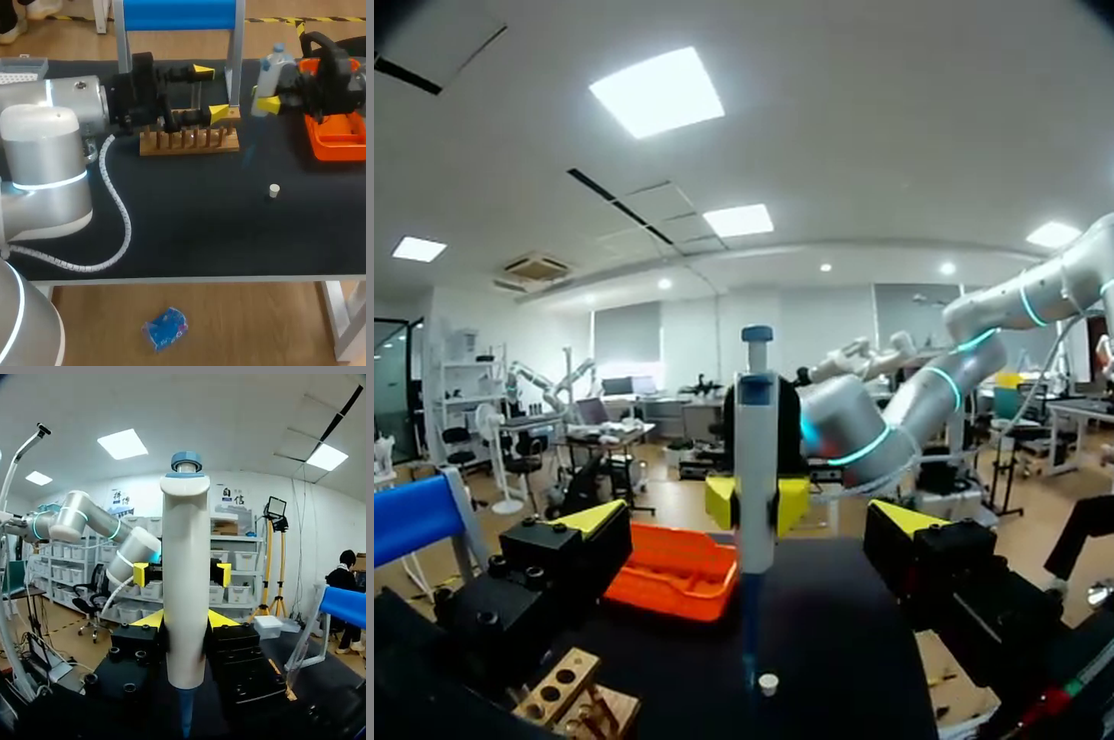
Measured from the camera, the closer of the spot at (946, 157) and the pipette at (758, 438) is the pipette at (758, 438).
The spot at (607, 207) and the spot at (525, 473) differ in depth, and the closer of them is the spot at (525, 473).
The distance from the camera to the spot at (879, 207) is 2.62m.
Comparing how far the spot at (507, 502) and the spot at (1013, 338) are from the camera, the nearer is the spot at (507, 502).
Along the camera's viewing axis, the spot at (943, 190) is 2.12m out.
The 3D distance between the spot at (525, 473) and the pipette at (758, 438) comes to 2.57m.
